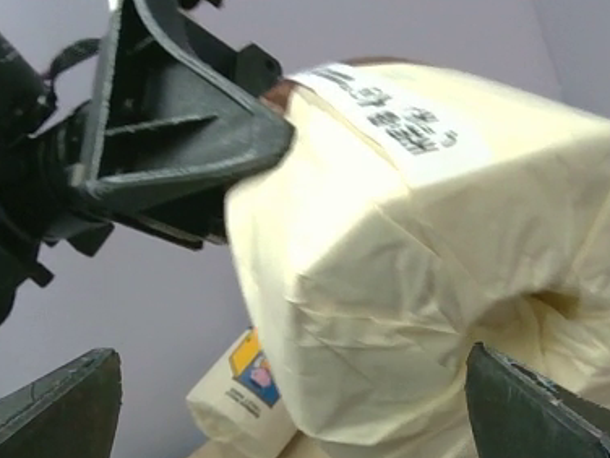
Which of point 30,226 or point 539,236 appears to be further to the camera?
point 30,226

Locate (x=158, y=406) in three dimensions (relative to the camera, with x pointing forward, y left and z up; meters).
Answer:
(0.767, 0.181, -0.219)

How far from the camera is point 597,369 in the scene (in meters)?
0.158

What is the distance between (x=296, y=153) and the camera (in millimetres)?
192

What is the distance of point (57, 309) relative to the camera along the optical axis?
692 mm

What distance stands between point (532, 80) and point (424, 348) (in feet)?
2.462

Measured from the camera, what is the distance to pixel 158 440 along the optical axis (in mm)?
781

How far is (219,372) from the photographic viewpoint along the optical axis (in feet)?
2.164

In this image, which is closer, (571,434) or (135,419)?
(571,434)

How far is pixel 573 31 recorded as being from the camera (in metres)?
0.752

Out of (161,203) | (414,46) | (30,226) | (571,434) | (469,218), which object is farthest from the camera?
(414,46)

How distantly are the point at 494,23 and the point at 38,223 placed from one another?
0.621 metres

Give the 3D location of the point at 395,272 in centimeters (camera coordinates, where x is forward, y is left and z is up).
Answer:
(13.6, -1.9, -0.9)

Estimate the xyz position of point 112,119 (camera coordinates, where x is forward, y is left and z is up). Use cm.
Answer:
(24.3, 7.3, 4.1)

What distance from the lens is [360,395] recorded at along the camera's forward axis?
147mm

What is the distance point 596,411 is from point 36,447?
3.55 inches

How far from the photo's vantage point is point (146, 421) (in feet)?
2.520

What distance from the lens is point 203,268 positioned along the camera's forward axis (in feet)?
2.420

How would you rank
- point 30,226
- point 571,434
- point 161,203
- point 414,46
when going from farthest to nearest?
1. point 414,46
2. point 30,226
3. point 161,203
4. point 571,434

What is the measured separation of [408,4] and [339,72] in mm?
578

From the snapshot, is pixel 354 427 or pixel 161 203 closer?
pixel 354 427

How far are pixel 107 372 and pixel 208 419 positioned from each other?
0.545 metres

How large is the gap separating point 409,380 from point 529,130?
6.2 centimetres
